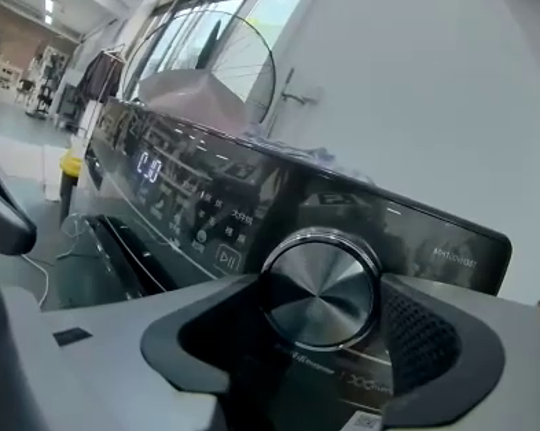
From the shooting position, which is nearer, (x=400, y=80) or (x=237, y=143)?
(x=237, y=143)

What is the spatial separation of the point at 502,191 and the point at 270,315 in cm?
97.2

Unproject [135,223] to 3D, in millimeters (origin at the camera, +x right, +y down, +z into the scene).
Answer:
(-127, 11, 192)

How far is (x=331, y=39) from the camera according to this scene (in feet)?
2.552

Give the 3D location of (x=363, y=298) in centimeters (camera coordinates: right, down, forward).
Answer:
(4.0, 3.9, 8.7)

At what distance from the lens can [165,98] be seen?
0.906ft

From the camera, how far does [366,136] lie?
2.451ft

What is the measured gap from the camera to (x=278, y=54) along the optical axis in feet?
3.036

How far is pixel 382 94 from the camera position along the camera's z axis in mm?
693

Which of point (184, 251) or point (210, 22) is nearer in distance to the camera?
point (184, 251)

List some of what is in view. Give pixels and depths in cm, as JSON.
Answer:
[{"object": "dial", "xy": [319, 293], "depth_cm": 9.5}]

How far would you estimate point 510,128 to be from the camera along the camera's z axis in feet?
1.423

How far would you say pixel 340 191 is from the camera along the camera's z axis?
10.0 cm

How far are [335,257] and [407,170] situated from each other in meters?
0.794

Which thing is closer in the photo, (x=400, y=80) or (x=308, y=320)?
(x=308, y=320)

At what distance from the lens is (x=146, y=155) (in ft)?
0.621

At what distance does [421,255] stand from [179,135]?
0.193m

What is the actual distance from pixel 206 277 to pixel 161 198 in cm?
7.4
